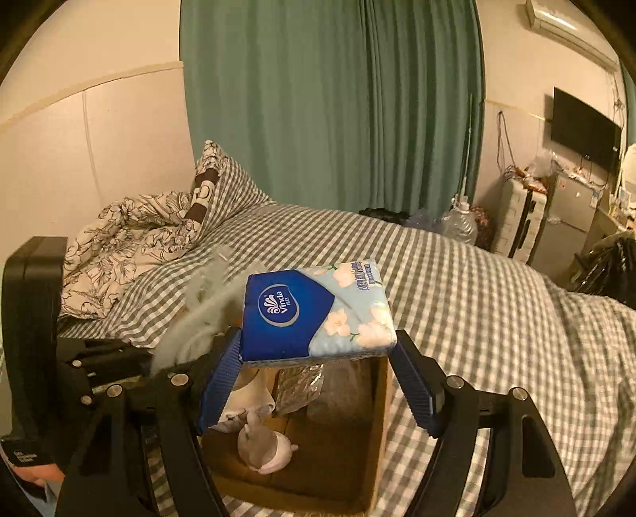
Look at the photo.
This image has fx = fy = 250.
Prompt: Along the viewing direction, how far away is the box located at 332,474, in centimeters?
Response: 16.6 cm

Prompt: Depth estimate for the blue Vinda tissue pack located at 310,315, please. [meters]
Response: 0.110 m

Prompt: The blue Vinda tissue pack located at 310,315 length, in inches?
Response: 2.7 in

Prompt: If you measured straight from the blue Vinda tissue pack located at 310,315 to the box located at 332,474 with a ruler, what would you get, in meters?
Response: 0.179 m

